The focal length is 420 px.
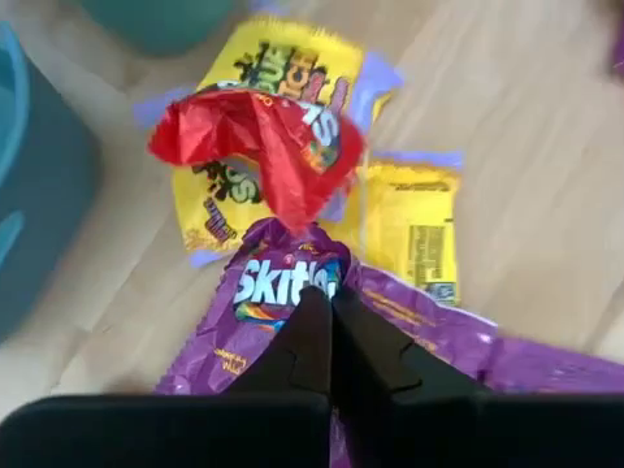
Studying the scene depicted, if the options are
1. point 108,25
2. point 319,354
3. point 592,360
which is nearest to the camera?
point 319,354

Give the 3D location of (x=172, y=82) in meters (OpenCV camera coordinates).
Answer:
(-0.065, -0.070, 0.192)

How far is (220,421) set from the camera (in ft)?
0.111

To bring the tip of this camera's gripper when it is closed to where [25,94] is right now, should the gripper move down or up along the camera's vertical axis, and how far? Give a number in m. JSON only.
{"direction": "up", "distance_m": 0.056}

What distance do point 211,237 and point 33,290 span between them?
75 mm

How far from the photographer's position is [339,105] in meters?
0.178

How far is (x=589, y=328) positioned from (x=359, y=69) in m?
0.156

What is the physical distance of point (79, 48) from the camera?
192 mm

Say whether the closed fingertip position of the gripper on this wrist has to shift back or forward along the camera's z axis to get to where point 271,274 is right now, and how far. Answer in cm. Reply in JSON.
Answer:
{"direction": "forward", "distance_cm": 5.0}

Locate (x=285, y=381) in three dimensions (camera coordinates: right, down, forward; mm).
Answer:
(-4, 22, 61)

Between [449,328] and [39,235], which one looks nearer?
[39,235]

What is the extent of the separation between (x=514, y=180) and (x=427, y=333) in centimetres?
8.4

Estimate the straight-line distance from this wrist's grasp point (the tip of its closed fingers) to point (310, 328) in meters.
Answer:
0.029

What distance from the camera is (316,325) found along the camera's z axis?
0.273 ft

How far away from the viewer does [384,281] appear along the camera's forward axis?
17.5 cm

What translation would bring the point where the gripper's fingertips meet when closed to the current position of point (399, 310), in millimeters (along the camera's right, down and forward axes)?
(30, 11, 64)

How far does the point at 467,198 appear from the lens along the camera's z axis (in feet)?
0.646

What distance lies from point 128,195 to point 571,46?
21.9cm

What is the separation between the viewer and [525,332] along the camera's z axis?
0.637ft

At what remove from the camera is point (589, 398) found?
0.119ft

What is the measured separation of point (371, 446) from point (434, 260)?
122 mm

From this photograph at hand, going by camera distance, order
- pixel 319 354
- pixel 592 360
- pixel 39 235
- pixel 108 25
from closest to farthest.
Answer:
pixel 319 354
pixel 39 235
pixel 108 25
pixel 592 360

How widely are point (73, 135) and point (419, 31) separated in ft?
0.518

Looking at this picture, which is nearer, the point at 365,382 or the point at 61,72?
the point at 365,382

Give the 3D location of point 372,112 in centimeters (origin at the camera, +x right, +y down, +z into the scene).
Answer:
(2.6, -5.3, 18.7)

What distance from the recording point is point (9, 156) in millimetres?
103
